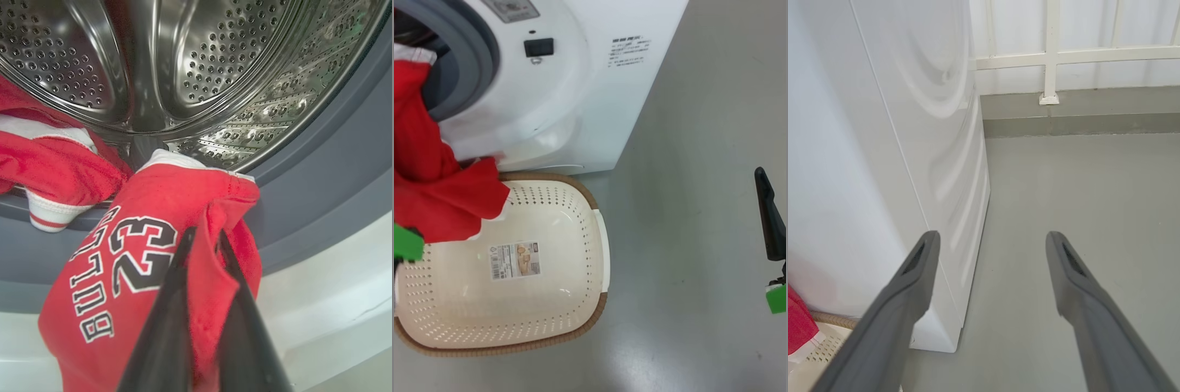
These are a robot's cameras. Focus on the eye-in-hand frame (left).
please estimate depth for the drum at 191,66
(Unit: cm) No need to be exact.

About 41 cm.

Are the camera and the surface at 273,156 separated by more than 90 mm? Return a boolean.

True

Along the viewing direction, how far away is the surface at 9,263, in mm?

About 147 mm.

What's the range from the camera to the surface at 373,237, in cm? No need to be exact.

About 15 cm.

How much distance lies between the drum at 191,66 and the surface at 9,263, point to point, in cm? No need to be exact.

About 37 cm.

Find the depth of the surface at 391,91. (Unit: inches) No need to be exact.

About 5 in.

